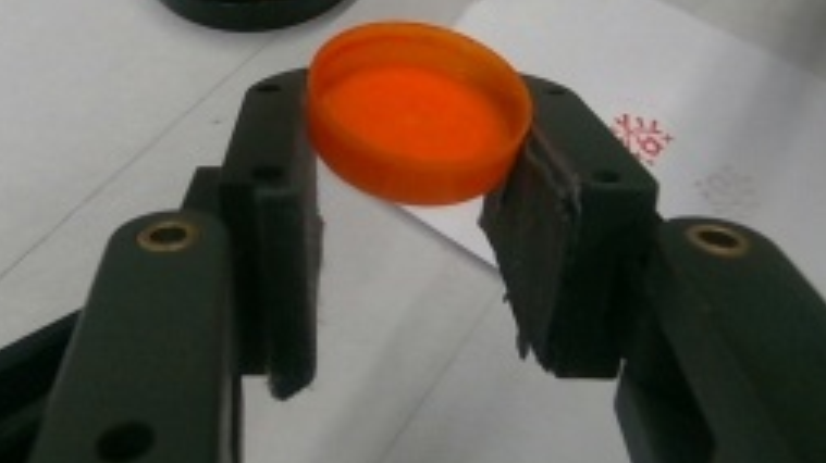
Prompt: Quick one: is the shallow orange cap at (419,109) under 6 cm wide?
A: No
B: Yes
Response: B

